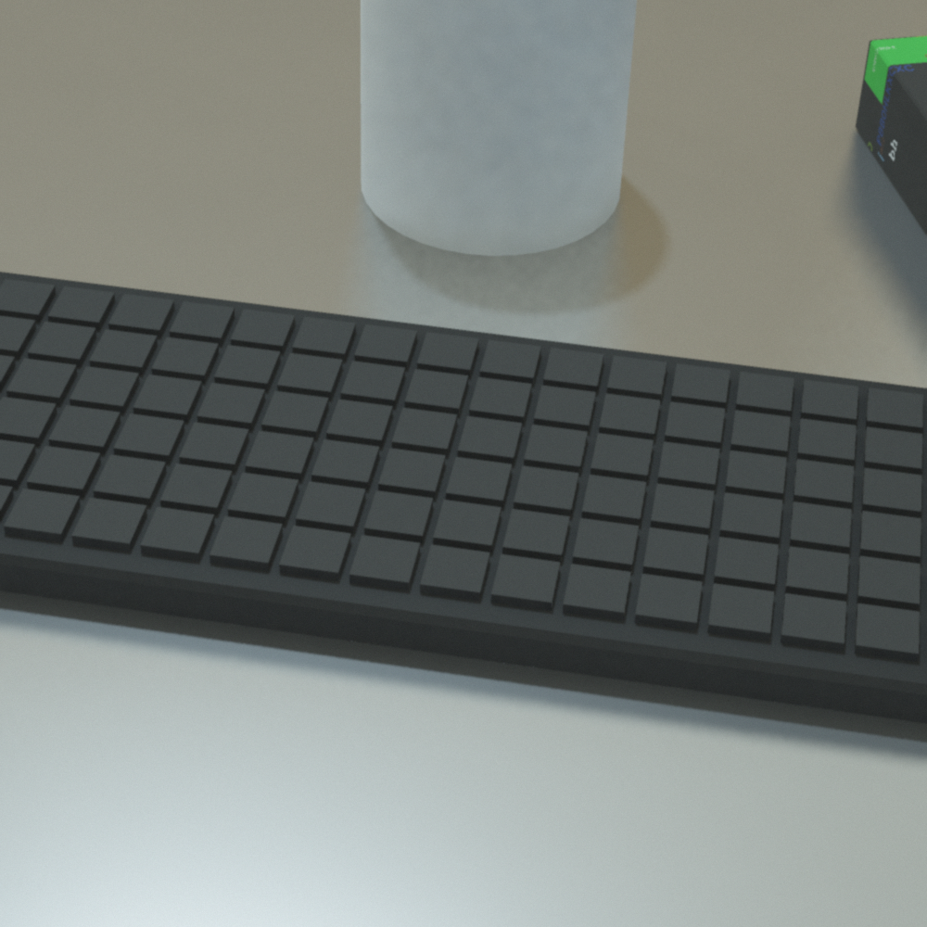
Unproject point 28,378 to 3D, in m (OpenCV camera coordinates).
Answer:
(-0.127, -0.025, 0.635)

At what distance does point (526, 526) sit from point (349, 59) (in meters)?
0.292

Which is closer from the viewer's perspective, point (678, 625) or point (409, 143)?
point (678, 625)

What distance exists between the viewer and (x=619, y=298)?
0.705 meters

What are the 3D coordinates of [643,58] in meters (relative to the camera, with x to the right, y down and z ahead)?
(0.069, -0.154, 0.828)

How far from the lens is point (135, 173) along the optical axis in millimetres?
754

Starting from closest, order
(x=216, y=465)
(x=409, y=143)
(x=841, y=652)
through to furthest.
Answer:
(x=841, y=652) → (x=216, y=465) → (x=409, y=143)

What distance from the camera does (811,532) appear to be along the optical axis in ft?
1.942

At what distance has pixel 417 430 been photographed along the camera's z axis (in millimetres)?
622

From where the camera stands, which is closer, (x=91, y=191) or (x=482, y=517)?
(x=482, y=517)

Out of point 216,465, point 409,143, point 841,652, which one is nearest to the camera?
point 841,652

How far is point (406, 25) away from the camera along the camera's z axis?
26.76 inches

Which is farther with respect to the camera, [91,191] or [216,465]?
[91,191]

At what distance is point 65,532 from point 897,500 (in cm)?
22.9

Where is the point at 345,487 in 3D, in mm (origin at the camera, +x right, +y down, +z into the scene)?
(-33, 7, 601)

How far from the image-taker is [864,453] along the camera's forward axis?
62.3 cm

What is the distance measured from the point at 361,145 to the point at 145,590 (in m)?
0.226

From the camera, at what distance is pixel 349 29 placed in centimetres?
83.9

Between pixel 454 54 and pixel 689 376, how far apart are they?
0.127m

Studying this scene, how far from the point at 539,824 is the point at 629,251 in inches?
10.01

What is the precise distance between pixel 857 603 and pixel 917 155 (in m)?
0.222

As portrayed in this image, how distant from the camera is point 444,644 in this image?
57.1 centimetres

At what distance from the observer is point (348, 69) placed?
0.815 m
